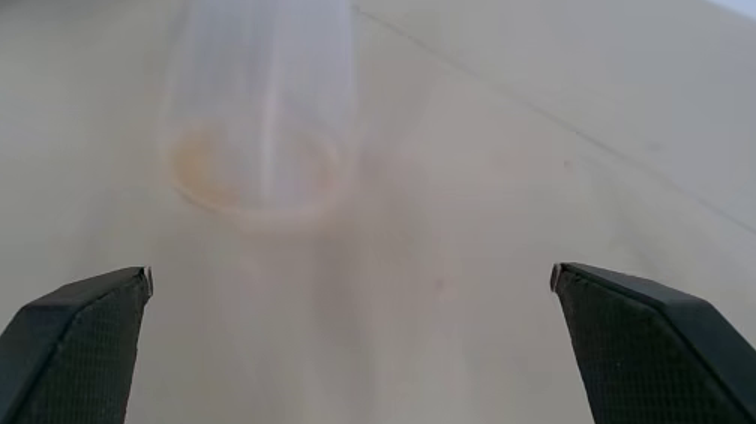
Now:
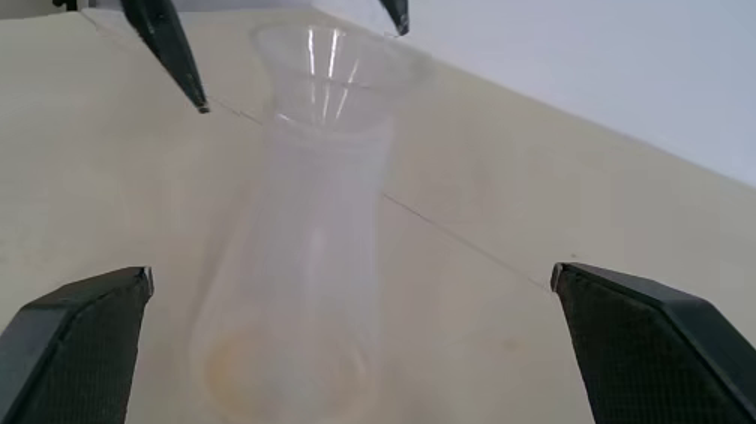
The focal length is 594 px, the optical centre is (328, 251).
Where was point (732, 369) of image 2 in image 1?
on the gripper
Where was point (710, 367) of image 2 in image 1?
on the gripper
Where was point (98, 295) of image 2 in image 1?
on the gripper
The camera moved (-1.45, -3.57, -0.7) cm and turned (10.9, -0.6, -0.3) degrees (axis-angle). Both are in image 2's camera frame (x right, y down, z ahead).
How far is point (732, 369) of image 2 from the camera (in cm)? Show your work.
In image 1: it moves with the camera, so can't triangulate
Estimated depth ≈ 6.4 cm
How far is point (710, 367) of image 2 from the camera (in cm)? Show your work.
In image 1: it moves with the camera, so can't triangulate
Estimated depth ≈ 6.5 cm
